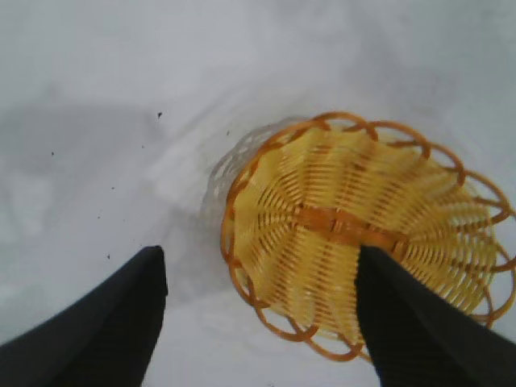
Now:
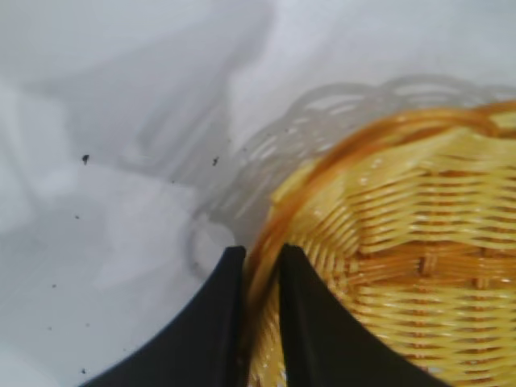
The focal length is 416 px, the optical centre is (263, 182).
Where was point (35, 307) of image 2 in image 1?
[92, 205]
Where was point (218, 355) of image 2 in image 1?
on the gripper
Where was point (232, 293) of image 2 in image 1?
on the gripper
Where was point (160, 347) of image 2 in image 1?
on the gripper
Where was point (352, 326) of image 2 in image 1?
on the gripper
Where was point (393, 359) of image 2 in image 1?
on the gripper
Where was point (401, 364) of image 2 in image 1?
on the gripper
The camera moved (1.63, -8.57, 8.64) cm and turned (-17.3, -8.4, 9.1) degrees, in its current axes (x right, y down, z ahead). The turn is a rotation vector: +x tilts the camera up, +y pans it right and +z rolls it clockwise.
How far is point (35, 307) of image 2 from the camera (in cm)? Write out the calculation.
Same point in image 1: (92, 205)
Lens distortion: small
Without the rotation = (92, 205) rotated by (17.3, 8.4, -9.1) degrees = (153, 101)
Disparity in y = 101 - 307 = -206 px
Pixels from centre = 101 - 182 = -81 px
Depth = (focal length * move down - pixels from centre * move ahead) / disparity = (416 * (-8.57) - (-81) * 8.64) / (-206) = (-3565.12 - (-699.84)) / (-206) = -2865.28 / (-206) = 13.9 cm
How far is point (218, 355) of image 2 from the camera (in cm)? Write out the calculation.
Same point in image 1: it moves with the camera, so can't triangulate
Estimated depth ~ 6.8 cm
